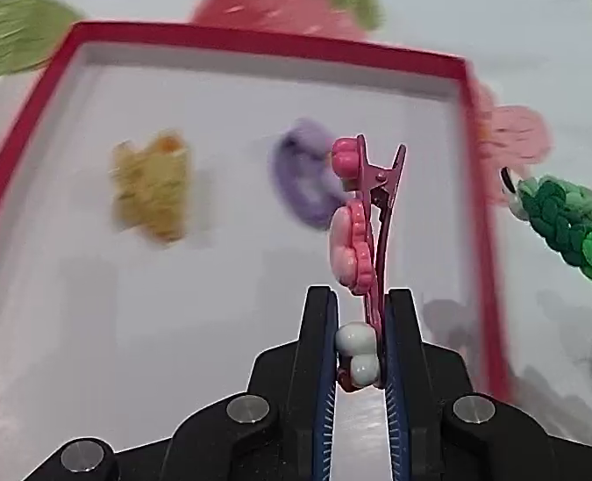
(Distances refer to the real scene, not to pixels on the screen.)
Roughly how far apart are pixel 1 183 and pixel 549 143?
277 millimetres

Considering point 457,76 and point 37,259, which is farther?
point 457,76

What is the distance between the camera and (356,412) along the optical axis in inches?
7.76

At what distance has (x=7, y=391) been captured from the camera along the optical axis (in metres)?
0.188

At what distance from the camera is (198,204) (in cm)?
23.9

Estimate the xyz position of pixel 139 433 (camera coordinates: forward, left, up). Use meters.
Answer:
(0.188, 0.059, -0.073)

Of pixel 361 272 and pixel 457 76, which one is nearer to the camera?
pixel 361 272

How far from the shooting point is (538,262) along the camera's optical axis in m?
0.237

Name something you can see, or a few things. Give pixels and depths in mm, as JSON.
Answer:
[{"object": "pink hair clip", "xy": [363, 221], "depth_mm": 124}]

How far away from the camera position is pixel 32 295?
0.684ft

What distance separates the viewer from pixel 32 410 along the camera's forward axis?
186 mm

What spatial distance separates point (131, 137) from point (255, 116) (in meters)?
0.062

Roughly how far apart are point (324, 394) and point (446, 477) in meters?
0.027

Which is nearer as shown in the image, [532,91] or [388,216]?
[388,216]

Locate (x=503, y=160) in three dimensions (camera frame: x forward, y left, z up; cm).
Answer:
(26.3, -10.7, 4.0)

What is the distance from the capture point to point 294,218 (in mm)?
239

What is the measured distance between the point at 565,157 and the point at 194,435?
25.9cm

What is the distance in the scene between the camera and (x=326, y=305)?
0.114 m
